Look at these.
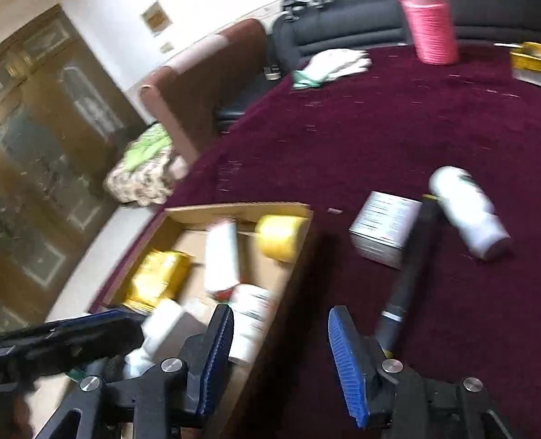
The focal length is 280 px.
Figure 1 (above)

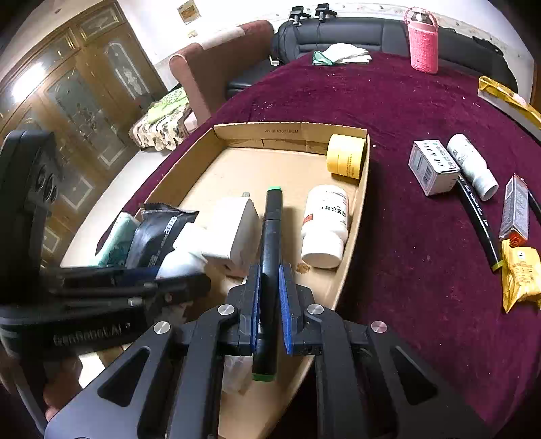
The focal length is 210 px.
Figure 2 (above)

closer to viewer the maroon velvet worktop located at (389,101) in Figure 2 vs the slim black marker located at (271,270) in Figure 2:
The slim black marker.
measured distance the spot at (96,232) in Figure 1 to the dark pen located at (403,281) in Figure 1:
324.6 cm.
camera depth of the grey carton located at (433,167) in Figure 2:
13.6 cm.
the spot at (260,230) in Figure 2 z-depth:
16.7 cm.
